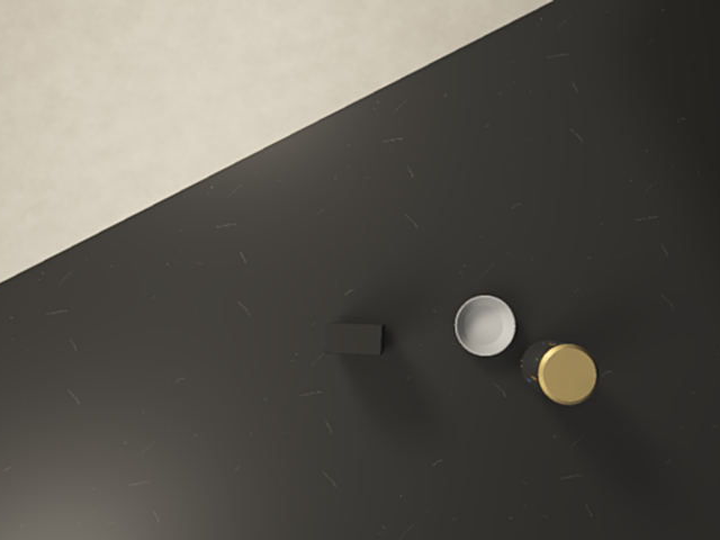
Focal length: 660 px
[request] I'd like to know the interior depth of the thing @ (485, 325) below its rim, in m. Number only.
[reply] 0.020
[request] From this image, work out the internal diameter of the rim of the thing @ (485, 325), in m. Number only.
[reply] 0.072
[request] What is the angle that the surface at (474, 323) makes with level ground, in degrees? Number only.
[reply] 0
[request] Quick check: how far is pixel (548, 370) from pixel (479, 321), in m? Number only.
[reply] 0.144
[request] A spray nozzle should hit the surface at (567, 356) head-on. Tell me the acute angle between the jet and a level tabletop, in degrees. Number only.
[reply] 90
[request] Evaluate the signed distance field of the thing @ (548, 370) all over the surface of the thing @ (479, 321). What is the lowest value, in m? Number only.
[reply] 0.025
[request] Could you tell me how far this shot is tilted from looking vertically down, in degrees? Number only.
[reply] 6
